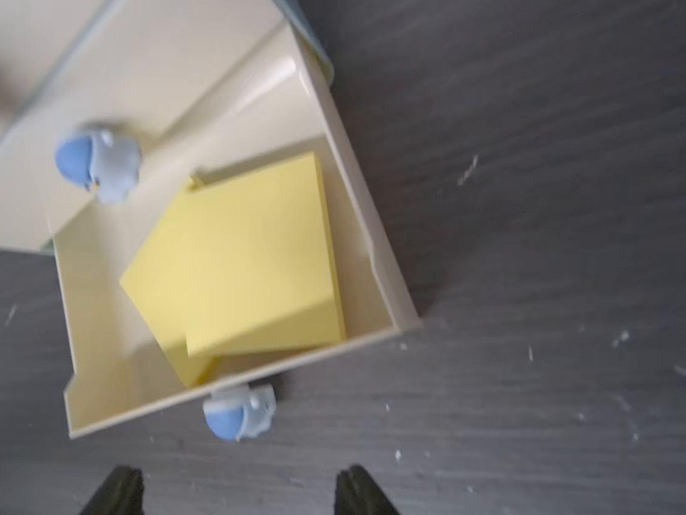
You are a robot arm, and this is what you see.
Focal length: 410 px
* **the spot at pixel (297, 368) depth (from camera) (m):** 0.20
* **the spot at pixel (166, 115) distance from the spot at pixel (388, 63) (m):** 0.11
* **the spot at pixel (188, 162) distance to camera (m):** 0.22
* **measured distance the spot at pixel (297, 368) to the spot at pixel (457, 132) (m):** 0.12
* **the spot at pixel (20, 244) depth value (m):** 0.18
